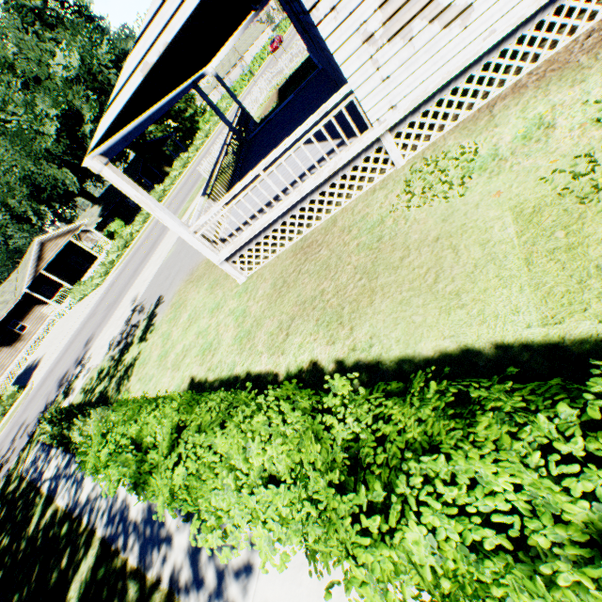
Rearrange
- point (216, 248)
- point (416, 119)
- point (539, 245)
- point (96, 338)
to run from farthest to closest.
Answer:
point (96, 338) > point (216, 248) > point (416, 119) > point (539, 245)

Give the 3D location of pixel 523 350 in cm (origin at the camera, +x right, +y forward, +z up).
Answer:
(236, 319, -52)

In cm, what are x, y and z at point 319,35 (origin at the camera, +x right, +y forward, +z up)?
(33, 546, 482)

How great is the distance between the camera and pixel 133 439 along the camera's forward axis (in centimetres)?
409

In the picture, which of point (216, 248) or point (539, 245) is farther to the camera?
point (216, 248)

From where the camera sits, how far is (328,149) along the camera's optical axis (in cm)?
753

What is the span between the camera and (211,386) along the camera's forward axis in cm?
673

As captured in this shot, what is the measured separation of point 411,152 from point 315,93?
24.3 ft

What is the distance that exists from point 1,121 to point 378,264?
46383 millimetres

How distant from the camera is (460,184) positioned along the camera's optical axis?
5109mm

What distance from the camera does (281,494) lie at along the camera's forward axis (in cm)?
205

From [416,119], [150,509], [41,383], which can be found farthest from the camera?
[41,383]

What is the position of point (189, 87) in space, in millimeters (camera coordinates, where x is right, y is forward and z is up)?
(-4837, 13062, 9287)

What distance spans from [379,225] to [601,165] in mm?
3152

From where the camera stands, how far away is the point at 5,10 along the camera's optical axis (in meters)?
30.4

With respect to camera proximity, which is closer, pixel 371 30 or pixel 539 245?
pixel 539 245

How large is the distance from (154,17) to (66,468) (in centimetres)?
1167

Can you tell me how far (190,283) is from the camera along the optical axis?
11789 millimetres

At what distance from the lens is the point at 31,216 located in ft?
172

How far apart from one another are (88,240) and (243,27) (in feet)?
165

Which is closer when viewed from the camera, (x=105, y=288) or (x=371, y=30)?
(x=371, y=30)

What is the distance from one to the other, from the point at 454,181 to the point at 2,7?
1937 inches

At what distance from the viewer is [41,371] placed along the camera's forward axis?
23312mm
